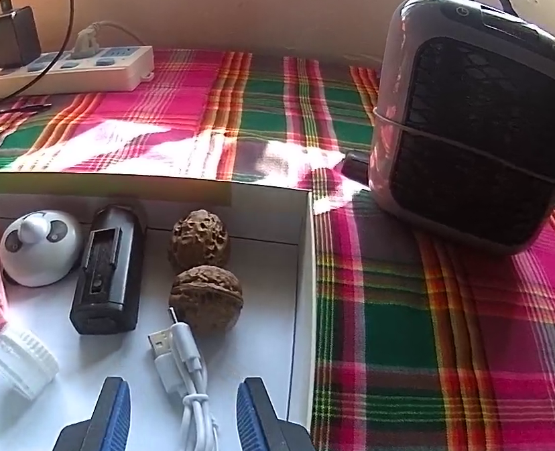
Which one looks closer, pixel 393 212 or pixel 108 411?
pixel 108 411

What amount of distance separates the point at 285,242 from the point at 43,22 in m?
0.489

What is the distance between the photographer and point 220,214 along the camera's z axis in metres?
0.204

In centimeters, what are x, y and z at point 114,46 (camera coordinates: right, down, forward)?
(-18.0, -22.2, 43.7)

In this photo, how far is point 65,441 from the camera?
0.241 feet

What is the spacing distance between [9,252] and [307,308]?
14.3cm

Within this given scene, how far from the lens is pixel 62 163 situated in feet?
0.844

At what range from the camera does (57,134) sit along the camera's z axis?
29.0 centimetres

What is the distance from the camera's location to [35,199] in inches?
7.85

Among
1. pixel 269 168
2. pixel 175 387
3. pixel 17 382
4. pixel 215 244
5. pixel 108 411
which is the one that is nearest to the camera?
pixel 108 411

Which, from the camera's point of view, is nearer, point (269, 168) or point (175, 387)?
point (175, 387)

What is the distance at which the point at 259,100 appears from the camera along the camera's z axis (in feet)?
1.183

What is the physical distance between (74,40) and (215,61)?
0.213m

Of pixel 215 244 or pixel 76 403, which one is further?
pixel 215 244

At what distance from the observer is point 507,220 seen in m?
0.207

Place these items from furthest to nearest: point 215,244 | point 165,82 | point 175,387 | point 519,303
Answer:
point 165,82, point 519,303, point 215,244, point 175,387

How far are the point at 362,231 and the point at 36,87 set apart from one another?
34.4 centimetres

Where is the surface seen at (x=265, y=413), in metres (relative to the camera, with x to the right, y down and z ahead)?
(-0.002, 0.046, 0.095)

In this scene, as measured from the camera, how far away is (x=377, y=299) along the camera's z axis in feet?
0.646

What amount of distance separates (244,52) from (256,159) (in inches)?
10.49

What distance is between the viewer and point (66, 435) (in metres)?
0.076

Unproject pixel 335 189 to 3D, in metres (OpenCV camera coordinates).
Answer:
(0.037, -0.023, 0.259)

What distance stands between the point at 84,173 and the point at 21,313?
0.252 ft
